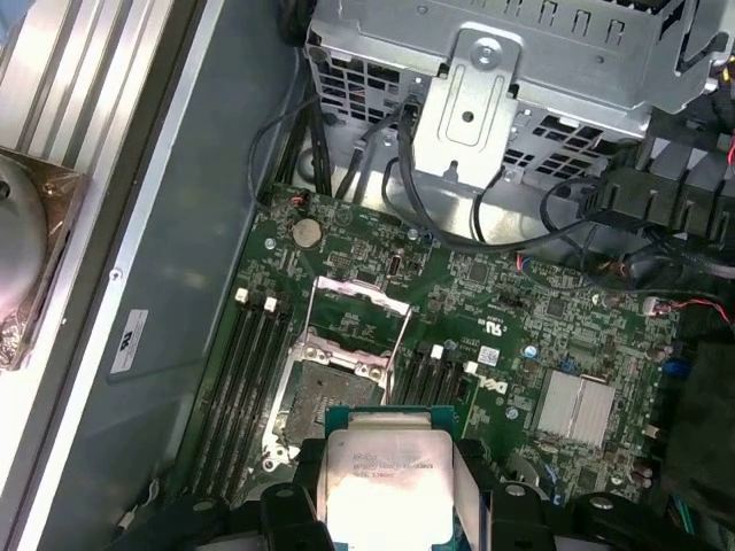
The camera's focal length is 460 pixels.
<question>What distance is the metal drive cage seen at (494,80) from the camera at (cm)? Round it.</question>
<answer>24 cm</answer>
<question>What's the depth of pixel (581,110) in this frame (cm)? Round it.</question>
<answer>25 cm</answer>
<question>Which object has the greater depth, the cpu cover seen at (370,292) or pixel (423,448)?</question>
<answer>The cpu cover seen at (370,292)</answer>
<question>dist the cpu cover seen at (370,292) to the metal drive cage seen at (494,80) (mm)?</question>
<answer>151 mm</answer>
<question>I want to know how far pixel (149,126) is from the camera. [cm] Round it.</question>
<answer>18 cm</answer>
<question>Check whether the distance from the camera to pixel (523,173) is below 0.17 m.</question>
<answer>Nope</answer>
